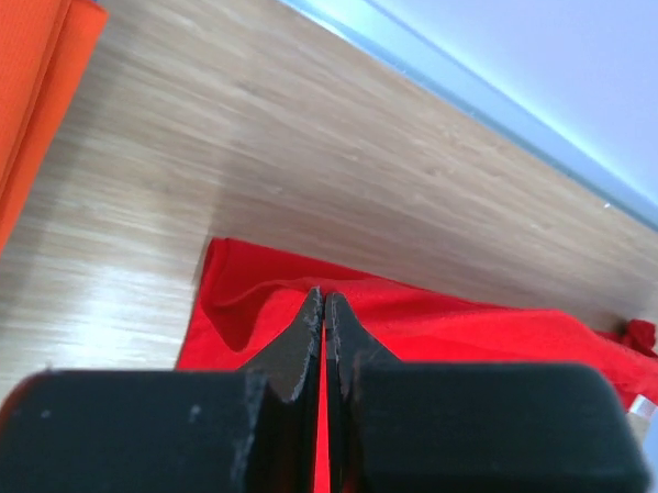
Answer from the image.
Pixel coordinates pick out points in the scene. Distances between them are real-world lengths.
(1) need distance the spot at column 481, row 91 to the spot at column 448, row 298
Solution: Estimated: 168 millimetres.
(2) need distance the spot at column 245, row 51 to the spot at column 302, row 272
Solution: Estimated: 135 millimetres.
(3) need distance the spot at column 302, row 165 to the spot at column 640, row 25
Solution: Estimated: 198 millimetres.
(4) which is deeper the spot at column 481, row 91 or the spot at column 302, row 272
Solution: The spot at column 481, row 91 is farther.
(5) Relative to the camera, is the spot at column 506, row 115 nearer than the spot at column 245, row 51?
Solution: Nope
